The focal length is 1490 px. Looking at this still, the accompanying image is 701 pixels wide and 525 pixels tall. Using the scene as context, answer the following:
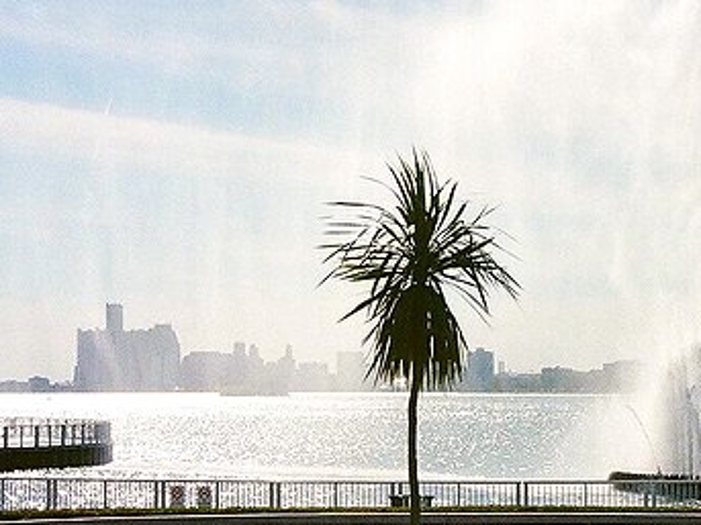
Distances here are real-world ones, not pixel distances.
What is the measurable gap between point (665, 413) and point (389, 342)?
39788 mm

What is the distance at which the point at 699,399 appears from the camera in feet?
177

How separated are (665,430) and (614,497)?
4339 millimetres

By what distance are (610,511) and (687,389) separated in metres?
23.1

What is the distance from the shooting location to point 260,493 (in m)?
72.5

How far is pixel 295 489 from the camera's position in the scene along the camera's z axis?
69283mm

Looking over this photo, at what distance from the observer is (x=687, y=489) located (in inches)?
1855

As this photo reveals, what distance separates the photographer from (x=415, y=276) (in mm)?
17953

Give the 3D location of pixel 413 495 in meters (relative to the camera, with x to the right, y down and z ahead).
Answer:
(0.74, 2.72, 17.33)

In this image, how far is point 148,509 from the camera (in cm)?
3371

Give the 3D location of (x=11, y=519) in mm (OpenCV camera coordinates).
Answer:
(-7277, 5551, 32471)

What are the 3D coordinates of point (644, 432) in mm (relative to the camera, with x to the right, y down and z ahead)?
(12076, 6976, 60415)

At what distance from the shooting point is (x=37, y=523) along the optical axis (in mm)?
31691

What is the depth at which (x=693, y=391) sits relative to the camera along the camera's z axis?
53.9 m

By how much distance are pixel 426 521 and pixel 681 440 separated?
88.3ft

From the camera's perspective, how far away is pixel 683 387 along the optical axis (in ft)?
178
